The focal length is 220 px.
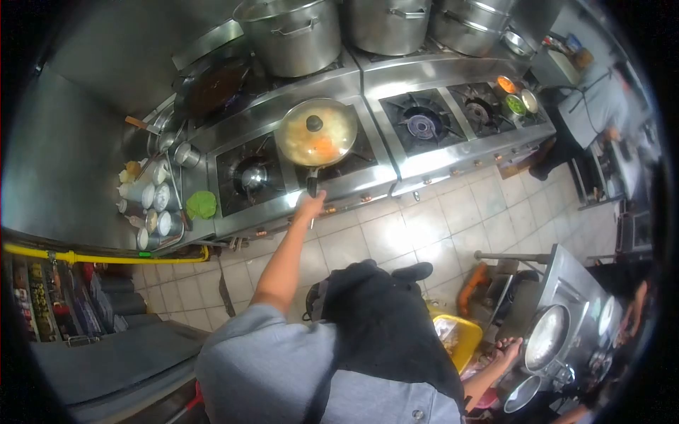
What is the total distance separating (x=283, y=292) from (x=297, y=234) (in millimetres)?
150

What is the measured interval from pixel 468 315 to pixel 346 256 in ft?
3.33

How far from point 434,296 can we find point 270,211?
125.9 centimetres

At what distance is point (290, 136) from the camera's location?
30.67 inches

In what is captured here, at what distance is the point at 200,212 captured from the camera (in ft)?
2.58

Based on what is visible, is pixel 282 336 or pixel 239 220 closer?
pixel 282 336

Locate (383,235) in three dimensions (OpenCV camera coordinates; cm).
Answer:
(33.1, 17.2, 147.7)

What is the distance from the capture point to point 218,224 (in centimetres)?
83.6

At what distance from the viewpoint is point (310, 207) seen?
58.8cm

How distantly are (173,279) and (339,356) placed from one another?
6.919 feet

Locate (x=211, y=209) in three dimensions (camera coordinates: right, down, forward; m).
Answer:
(-0.512, -0.005, 0.797)

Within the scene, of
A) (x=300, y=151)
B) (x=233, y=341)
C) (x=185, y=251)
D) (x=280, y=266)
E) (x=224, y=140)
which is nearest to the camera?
(x=233, y=341)

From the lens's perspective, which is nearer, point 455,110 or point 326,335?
point 326,335

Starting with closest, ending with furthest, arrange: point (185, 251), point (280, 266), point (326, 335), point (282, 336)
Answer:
point (282, 336), point (326, 335), point (280, 266), point (185, 251)

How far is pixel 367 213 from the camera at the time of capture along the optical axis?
4.873ft

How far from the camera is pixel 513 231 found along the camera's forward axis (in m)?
1.33

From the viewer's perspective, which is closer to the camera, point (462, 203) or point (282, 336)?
point (282, 336)

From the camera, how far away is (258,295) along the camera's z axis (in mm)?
401

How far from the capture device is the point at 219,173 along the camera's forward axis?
869 mm

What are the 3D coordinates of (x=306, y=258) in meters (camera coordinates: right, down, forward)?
(-0.201, 0.333, 1.503)

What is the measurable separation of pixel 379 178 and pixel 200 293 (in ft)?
5.62

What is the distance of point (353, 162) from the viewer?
80.1 centimetres

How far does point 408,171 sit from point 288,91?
0.61m
